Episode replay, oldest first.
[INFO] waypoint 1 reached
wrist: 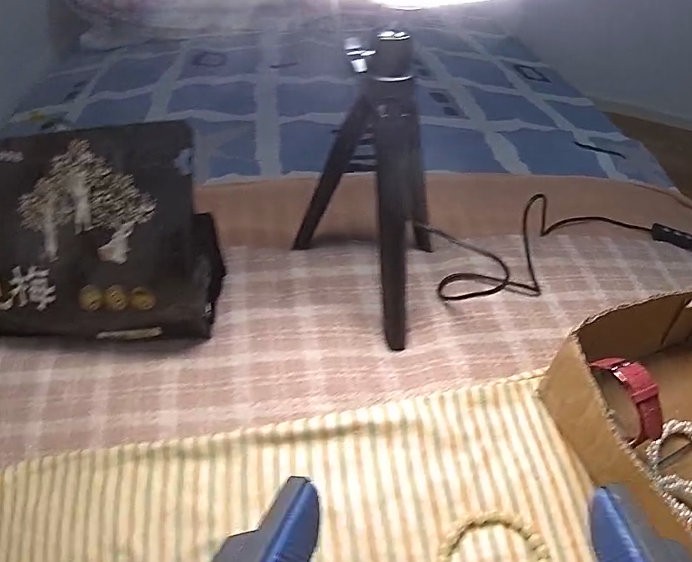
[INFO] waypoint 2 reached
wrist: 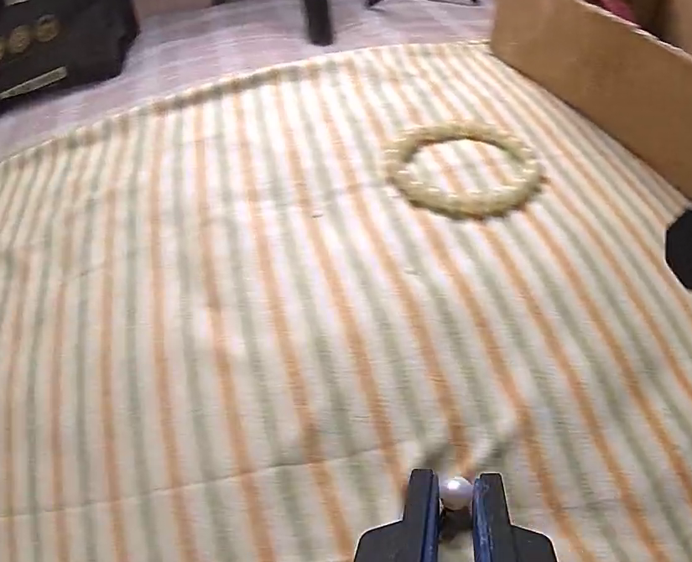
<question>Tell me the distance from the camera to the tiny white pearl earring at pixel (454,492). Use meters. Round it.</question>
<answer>0.11 metres</answer>
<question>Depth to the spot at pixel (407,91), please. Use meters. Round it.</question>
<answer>0.23 metres</answer>
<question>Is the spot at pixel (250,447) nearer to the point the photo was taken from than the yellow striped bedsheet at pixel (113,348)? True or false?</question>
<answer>true</answer>
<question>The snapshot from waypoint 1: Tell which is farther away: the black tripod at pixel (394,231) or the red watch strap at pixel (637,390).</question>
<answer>the black tripod</answer>
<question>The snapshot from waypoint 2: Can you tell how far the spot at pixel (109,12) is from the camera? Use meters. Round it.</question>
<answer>0.27 metres</answer>
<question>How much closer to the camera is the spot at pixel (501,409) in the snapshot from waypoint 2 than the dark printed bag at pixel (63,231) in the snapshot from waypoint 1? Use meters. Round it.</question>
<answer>0.16 metres</answer>
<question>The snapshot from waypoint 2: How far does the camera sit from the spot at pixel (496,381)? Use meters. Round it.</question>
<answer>0.13 metres</answer>
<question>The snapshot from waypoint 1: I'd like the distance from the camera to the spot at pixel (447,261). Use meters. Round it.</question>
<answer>0.42 metres</answer>
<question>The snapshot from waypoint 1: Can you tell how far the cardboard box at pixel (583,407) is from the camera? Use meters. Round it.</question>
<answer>0.26 metres</answer>
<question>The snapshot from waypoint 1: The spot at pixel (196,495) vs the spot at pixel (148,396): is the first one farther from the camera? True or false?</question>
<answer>false</answer>
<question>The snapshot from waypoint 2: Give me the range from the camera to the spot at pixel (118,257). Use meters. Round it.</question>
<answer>0.17 metres</answer>
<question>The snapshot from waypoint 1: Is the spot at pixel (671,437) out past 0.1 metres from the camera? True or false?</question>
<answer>true</answer>
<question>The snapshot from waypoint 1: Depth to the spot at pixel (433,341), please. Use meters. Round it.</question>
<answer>0.35 metres</answer>
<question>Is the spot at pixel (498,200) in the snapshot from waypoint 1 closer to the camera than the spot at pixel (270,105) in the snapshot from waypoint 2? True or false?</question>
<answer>false</answer>
